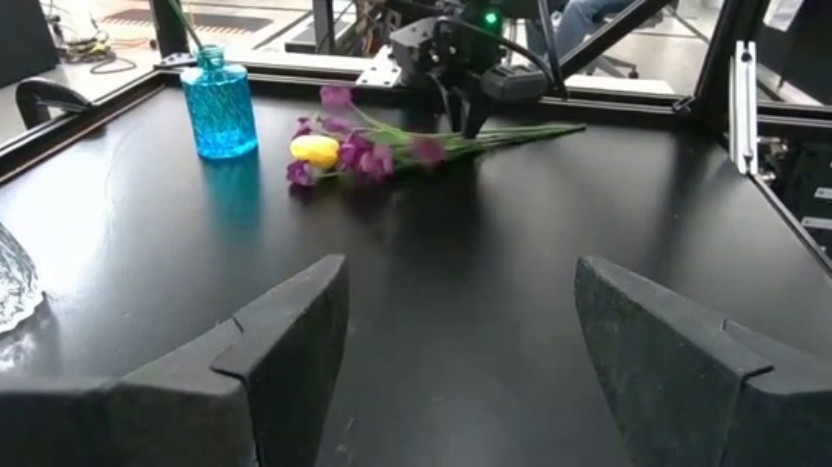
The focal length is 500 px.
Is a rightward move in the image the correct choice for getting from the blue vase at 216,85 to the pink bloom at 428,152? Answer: yes
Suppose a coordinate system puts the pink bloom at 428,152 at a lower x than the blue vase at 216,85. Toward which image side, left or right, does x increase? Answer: left
